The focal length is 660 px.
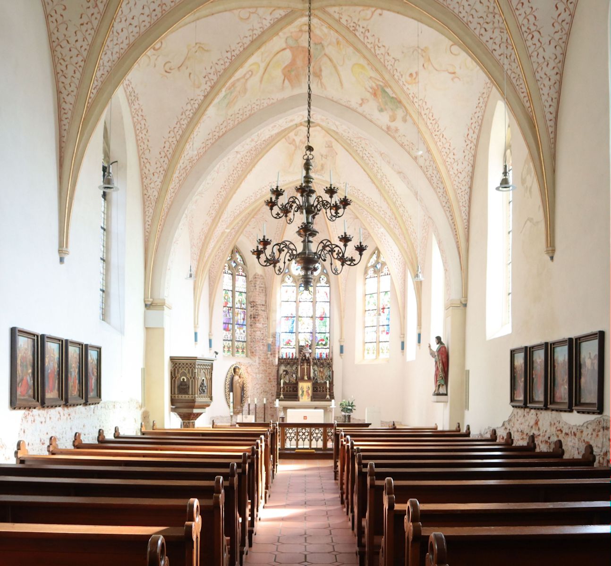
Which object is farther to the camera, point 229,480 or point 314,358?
point 314,358

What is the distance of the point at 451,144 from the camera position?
13516 millimetres

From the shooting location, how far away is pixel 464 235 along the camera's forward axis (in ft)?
46.9

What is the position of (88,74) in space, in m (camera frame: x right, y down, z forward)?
(-3.16, -3.04, 9.57)

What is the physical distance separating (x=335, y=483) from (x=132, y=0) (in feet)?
28.1

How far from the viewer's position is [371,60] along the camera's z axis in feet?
41.3

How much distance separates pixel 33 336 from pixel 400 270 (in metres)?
15.2

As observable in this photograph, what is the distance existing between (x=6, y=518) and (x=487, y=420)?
9.77 m

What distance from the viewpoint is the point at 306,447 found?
1714 cm

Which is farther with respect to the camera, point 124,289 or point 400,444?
point 124,289

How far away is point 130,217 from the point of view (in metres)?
13.2

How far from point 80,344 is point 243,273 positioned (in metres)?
14.9

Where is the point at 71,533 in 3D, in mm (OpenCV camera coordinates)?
(-1220, 1308, 3430)

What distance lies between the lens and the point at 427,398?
18.5 m

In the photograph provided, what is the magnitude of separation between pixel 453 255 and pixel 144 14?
8100 mm

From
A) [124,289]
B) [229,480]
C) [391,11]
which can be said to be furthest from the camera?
[124,289]

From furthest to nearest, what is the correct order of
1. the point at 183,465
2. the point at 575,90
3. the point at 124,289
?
the point at 124,289 → the point at 575,90 → the point at 183,465

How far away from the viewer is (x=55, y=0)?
909cm

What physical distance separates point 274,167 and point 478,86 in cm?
775

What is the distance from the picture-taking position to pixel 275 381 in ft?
81.5

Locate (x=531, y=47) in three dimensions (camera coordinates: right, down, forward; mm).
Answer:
(3170, -3302, 9211)

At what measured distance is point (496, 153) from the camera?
12.6 meters

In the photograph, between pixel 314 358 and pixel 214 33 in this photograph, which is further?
pixel 314 358
